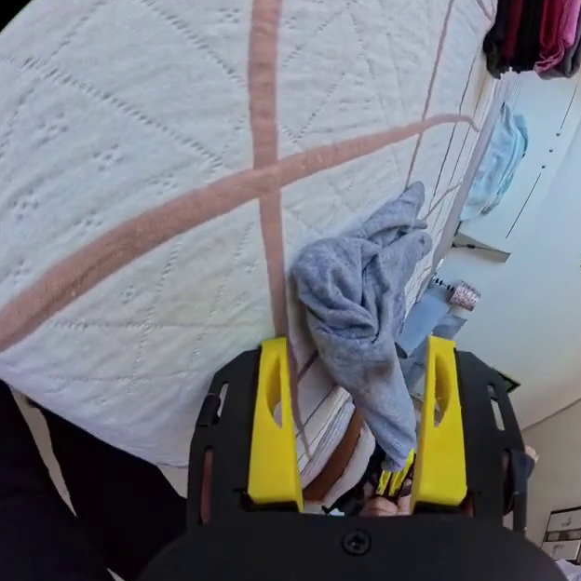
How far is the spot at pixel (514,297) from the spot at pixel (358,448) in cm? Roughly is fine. 212 centimeters.
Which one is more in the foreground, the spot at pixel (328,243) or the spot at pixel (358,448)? The spot at pixel (328,243).
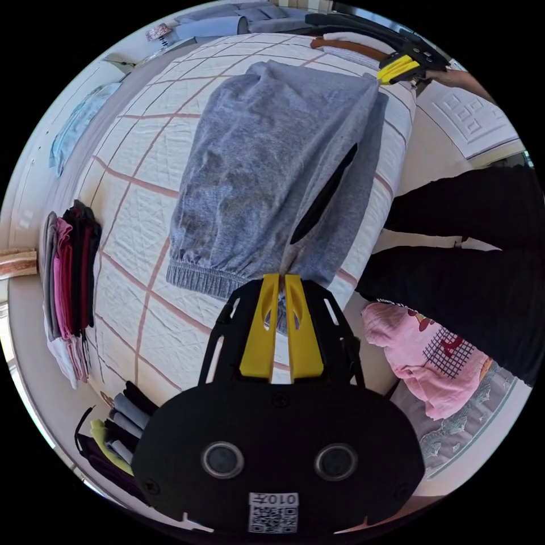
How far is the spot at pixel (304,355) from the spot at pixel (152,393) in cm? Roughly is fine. 47 centimeters.
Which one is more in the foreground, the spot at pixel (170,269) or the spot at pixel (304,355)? The spot at pixel (304,355).
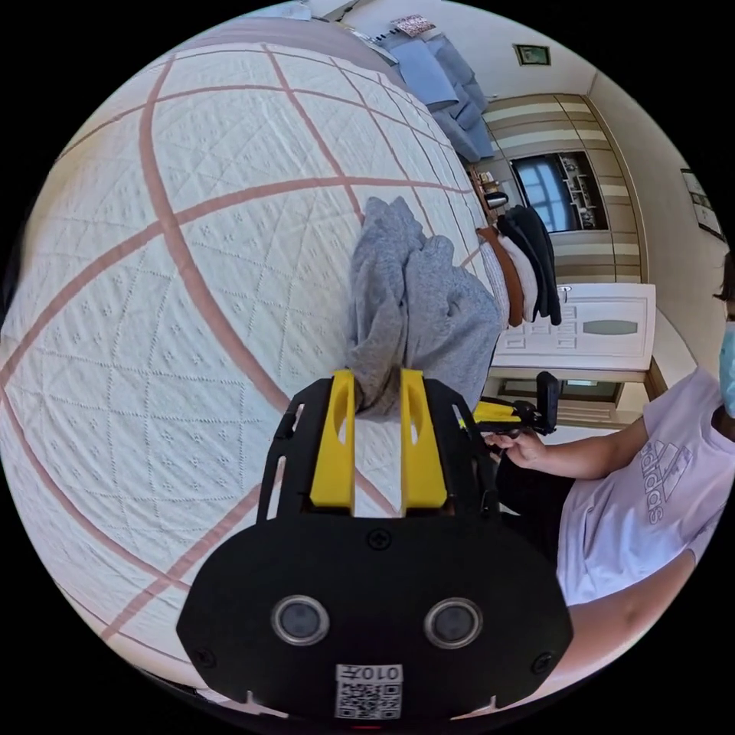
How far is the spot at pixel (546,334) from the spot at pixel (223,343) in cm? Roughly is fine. 243 centimeters.
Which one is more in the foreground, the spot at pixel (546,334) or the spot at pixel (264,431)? The spot at pixel (264,431).
